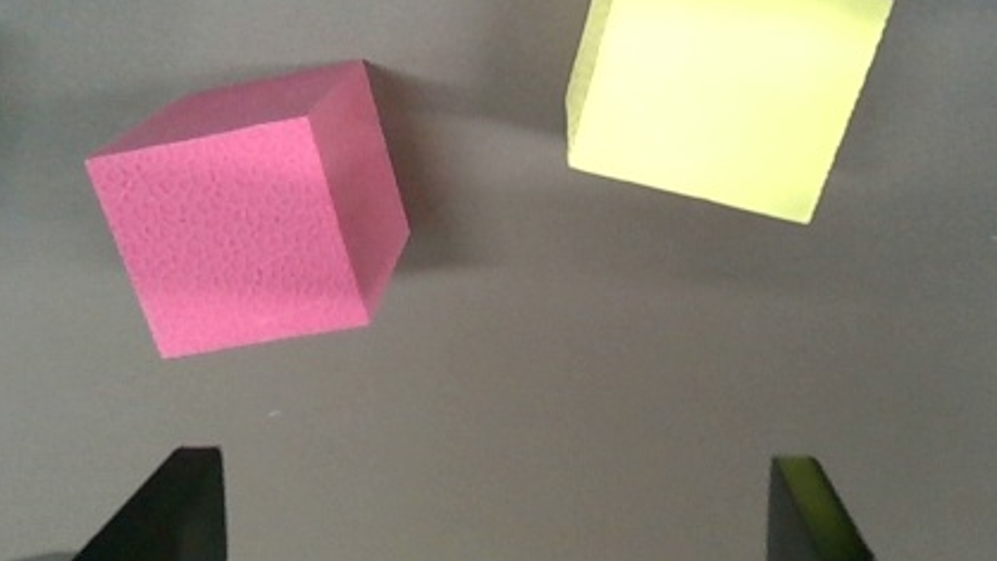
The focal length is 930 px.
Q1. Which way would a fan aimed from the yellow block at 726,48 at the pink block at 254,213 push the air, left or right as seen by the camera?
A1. Left

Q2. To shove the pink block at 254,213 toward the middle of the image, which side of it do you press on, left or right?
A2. Left

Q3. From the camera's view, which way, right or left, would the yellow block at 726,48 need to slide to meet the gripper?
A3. Left

